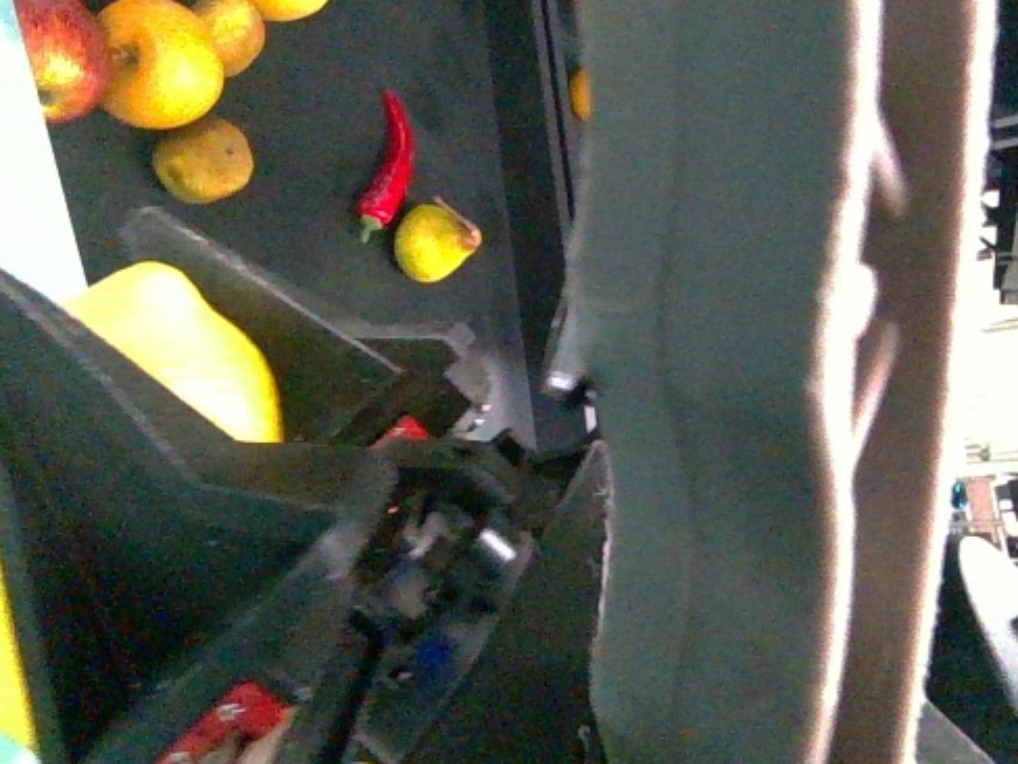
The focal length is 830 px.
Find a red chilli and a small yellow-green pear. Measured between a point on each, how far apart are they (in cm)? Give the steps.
Red chilli: pixel (393, 170), depth: about 74.5 cm
Small yellow-green pear: pixel (432, 236), depth: about 74.8 cm
Difference in the image plane: about 6.9 cm
Depth difference = 74.8 - 74.5 = 0.3 cm
Straight-line distance = sqrt(difference in the image plane^2 + depth difference^2) = sqrt(6.9^2 + 0.3^2) = 6.9 cm
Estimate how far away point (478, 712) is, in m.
0.07
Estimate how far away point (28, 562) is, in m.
0.10
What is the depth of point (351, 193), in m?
0.72
